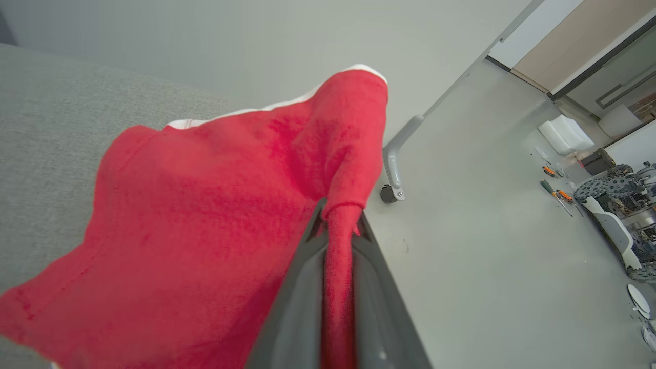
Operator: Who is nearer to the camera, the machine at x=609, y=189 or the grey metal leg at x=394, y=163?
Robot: grey metal leg
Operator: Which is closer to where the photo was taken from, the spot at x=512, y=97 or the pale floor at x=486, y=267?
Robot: pale floor at x=486, y=267
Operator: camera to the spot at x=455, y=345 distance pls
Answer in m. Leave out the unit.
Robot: 0.74
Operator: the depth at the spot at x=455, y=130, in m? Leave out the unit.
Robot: 1.52
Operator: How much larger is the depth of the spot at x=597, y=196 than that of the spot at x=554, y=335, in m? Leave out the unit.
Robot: 0.74
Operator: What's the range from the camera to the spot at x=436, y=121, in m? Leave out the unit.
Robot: 1.48
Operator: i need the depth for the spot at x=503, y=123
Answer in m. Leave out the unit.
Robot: 1.95
